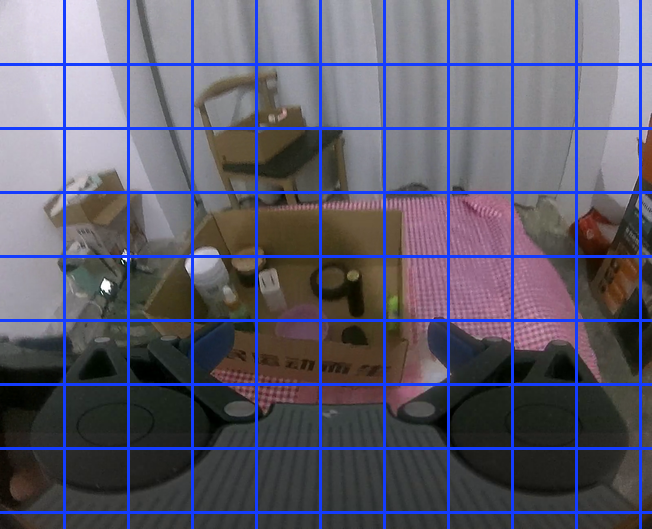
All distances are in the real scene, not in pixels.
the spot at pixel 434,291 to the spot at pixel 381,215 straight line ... 5.4in
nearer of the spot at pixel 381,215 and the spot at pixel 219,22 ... The spot at pixel 381,215
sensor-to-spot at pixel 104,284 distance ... 48.6in
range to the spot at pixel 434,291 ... 17.0in
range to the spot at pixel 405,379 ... 13.1in
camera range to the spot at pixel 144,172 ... 51.9in
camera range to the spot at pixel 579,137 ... 39.7in
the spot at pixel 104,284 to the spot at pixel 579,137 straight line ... 97.3in
